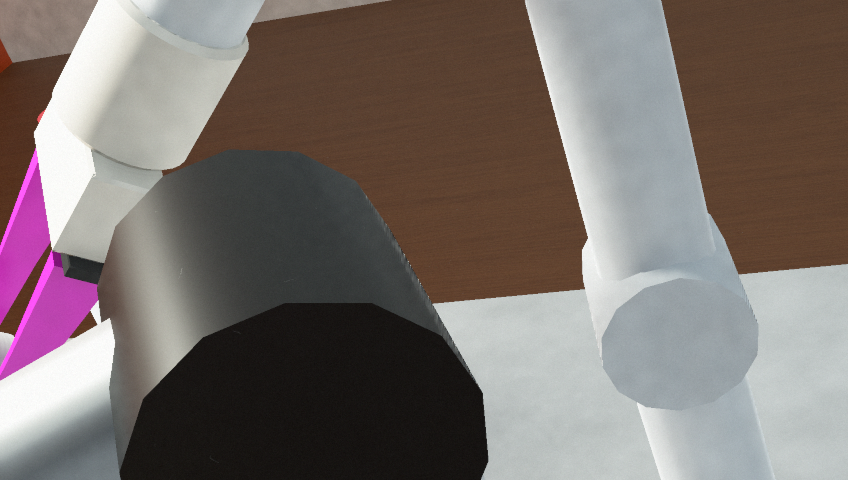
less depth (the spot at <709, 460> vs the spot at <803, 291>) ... The spot at <709, 460>.
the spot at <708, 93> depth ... 321 centimetres.
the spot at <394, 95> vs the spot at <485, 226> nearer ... The spot at <485, 226>.
